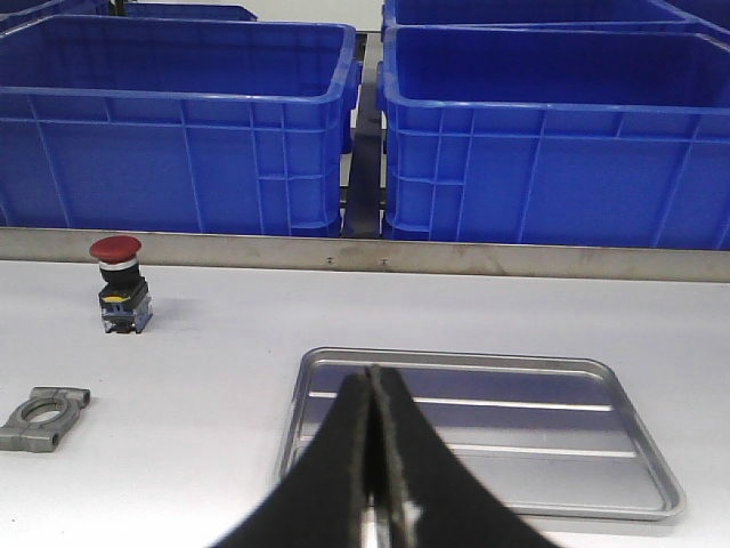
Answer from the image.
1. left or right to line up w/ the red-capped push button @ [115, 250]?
Left.
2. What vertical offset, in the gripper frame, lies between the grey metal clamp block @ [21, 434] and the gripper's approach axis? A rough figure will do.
Down by 15 centimetres.
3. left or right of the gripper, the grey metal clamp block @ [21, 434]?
Left.
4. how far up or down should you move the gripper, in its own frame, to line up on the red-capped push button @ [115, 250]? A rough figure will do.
Down by 8 centimetres.
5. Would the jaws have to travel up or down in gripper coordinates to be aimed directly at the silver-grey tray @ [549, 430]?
Down.
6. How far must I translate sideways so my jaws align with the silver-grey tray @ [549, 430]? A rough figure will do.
Right by 12 centimetres.
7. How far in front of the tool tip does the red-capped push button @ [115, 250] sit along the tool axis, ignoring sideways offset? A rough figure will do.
33 centimetres.
